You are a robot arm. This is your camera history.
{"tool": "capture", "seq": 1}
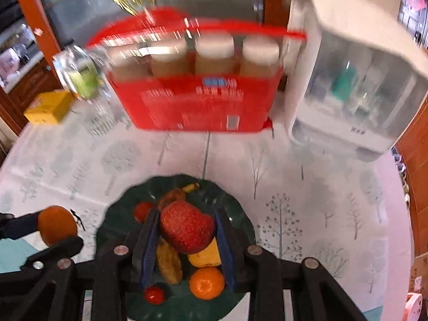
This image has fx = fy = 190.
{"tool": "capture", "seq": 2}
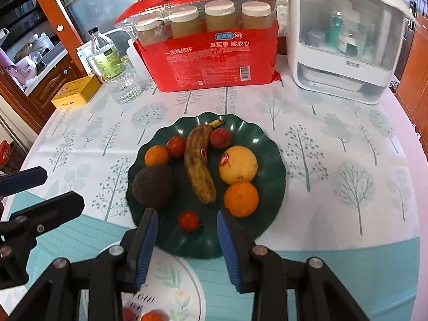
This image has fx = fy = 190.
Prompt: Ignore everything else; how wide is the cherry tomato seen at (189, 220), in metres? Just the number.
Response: 0.030

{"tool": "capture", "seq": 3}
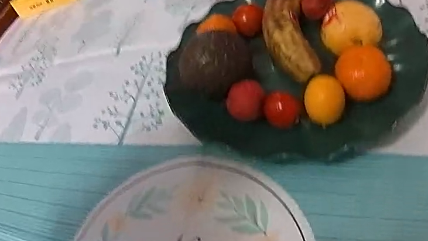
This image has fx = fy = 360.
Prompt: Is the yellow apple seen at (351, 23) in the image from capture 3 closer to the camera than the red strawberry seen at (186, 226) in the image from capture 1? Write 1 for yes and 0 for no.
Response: 0

